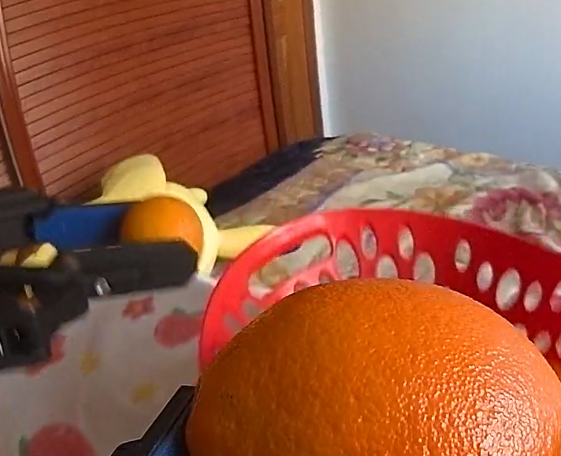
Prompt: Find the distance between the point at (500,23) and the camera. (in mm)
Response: 1675

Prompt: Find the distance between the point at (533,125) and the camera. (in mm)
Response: 1784

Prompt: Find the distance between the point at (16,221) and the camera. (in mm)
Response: 197

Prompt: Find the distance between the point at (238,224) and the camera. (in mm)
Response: 1010

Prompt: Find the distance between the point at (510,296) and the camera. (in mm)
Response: 305

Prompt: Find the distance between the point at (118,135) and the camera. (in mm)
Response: 982

